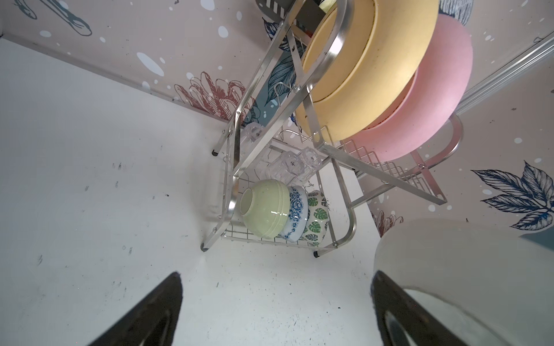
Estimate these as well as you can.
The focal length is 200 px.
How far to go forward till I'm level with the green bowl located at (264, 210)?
About 225 millimetres.
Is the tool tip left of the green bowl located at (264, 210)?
No
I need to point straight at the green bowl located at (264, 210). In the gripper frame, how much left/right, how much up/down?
Left by 17 millimetres; down by 135 millimetres.
